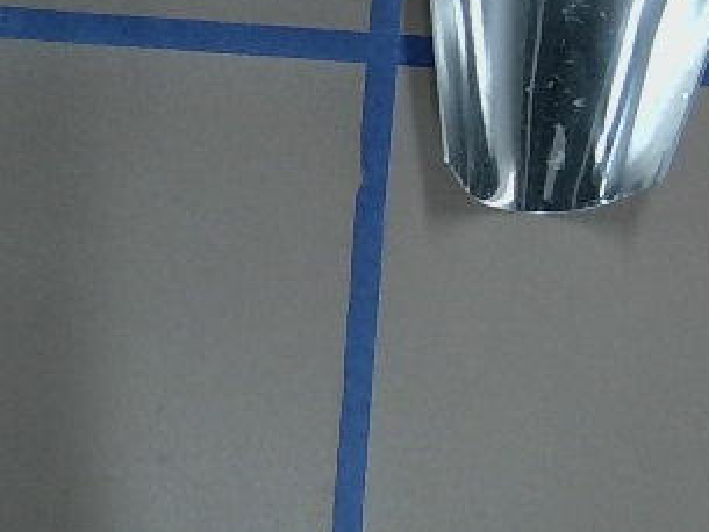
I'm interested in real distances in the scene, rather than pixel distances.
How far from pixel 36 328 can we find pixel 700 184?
0.731 ft

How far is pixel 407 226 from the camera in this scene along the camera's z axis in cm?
35.4

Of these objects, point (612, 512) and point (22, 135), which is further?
point (612, 512)

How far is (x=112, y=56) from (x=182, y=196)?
5.0 cm

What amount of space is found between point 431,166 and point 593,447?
0.356ft

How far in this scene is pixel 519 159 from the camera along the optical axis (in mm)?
341

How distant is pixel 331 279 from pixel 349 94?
61 millimetres

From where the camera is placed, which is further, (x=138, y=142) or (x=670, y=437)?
(x=670, y=437)

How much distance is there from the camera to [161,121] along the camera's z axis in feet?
1.128

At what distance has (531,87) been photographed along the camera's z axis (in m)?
0.335

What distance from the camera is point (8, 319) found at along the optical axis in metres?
0.340

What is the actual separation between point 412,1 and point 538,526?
17.8 centimetres

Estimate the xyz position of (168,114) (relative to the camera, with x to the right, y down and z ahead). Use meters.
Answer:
(-0.060, -0.049, 0.344)

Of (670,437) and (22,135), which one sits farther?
(670,437)

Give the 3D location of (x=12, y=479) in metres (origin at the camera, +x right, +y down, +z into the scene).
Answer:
(-0.112, 0.070, 0.342)

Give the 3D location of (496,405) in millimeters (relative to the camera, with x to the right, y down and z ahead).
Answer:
(47, 46, 360)

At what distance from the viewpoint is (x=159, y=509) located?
34.8 cm

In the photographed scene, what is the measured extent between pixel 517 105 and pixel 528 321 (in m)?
0.072

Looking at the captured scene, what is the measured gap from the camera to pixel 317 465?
354 mm

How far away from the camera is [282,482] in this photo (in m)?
0.353

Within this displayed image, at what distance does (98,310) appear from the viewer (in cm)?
34.4
